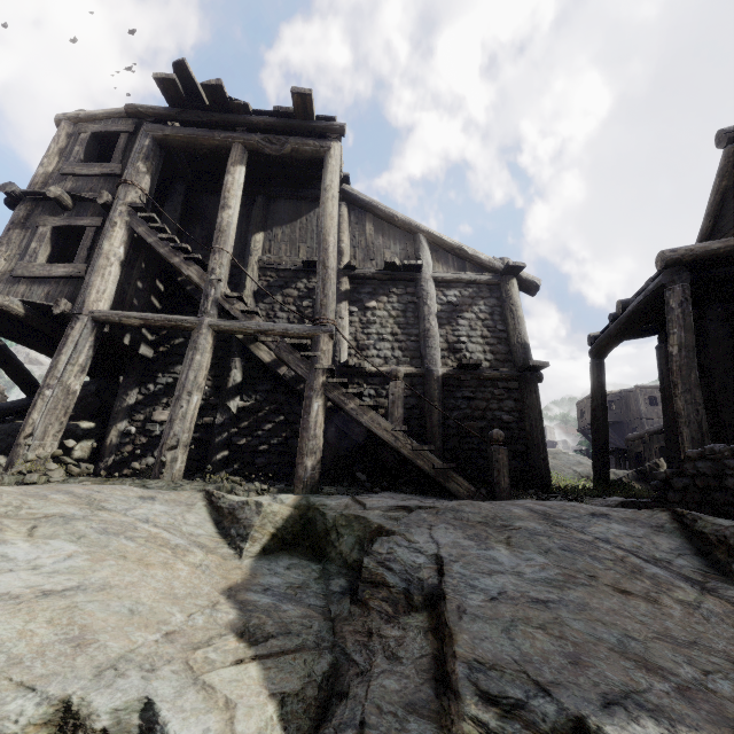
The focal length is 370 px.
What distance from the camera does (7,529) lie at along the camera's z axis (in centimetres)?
321

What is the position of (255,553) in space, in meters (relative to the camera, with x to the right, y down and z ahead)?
(-1.28, 2.14, 4.21)

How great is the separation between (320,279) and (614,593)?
262 inches

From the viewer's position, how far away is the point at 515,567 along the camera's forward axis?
339 cm

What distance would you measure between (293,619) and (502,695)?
1916 millimetres

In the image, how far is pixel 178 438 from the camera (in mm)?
6379

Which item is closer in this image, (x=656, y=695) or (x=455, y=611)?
(x=656, y=695)

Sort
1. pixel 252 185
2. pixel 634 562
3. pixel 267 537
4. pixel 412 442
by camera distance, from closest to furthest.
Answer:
pixel 634 562
pixel 267 537
pixel 412 442
pixel 252 185

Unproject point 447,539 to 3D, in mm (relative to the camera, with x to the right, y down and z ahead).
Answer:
(864, 1845, 3924)

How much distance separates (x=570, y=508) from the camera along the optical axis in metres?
4.32

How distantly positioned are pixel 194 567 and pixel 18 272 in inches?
302

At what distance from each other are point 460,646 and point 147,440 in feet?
26.9

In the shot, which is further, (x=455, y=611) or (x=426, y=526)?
(x=426, y=526)

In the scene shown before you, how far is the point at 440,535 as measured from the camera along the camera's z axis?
13.2 feet

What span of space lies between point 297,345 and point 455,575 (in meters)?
4.97

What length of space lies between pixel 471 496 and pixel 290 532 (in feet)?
10.6

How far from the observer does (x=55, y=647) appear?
94.6 inches

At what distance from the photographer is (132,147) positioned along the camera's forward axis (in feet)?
29.4

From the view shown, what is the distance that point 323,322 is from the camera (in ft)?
23.8

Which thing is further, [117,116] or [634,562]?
[117,116]

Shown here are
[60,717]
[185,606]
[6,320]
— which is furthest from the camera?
[6,320]

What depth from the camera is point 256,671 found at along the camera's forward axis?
278 cm

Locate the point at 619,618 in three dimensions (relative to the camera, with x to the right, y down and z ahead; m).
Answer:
(1.92, 1.91, 2.79)
